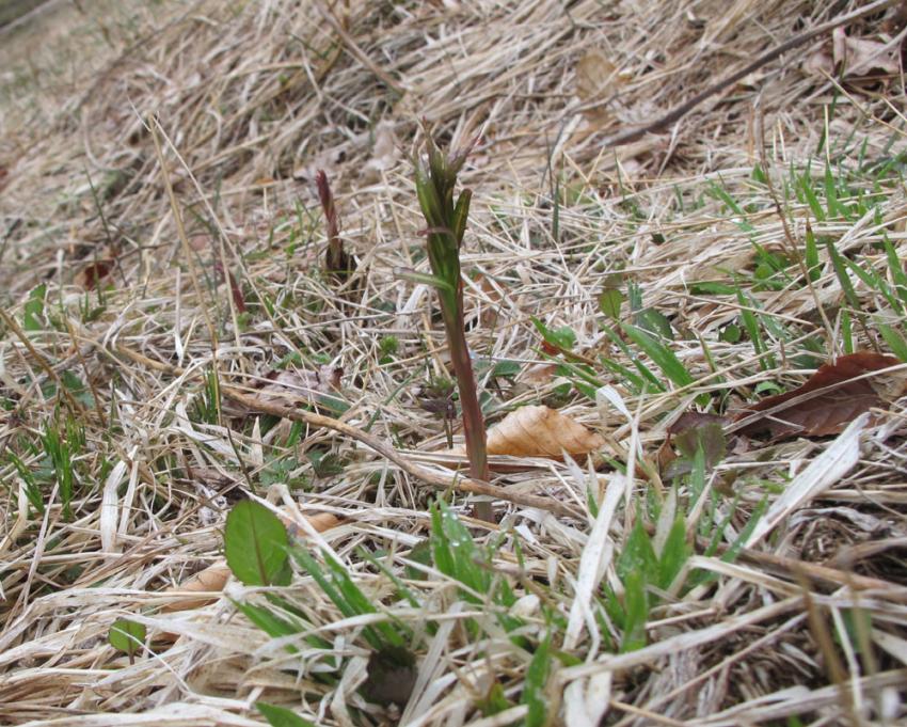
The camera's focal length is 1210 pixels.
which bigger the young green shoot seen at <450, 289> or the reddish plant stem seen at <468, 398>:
the young green shoot
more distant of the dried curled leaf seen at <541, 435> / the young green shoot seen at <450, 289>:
the dried curled leaf
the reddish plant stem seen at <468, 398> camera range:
17 inches
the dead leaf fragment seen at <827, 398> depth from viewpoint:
18 inches
